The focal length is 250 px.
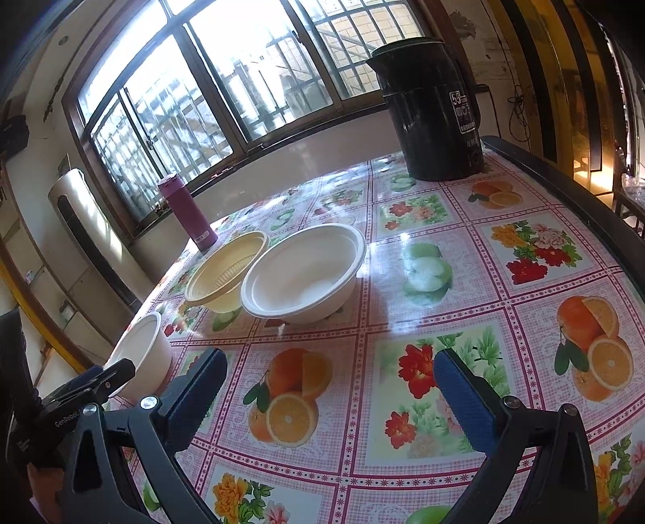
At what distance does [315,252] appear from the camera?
0.925ft

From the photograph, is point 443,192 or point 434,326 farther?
point 443,192

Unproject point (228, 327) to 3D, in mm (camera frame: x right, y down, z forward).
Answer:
(-126, 62, 289)

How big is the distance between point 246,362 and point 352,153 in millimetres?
1156

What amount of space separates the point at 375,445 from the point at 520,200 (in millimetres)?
322

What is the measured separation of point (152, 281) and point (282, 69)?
200.4cm

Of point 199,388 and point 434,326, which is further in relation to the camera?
point 434,326

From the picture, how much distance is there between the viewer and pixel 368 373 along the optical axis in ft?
0.57

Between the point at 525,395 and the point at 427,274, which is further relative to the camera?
the point at 427,274

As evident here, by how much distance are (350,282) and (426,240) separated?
113 millimetres

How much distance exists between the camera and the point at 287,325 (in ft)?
0.82

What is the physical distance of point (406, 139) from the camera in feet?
1.19

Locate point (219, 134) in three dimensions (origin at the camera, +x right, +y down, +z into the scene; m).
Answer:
(-0.671, -0.881, 1.234)

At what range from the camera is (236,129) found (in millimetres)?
1208

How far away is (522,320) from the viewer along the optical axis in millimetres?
143

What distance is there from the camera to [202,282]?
0.35 meters

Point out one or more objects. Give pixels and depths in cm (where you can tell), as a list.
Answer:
- large white bowl [141, 355]
- smaller white bowl [302, 274]: 28.6 cm
- yellow bowl [226, 270]: 38.1 cm

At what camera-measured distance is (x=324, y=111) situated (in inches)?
43.61
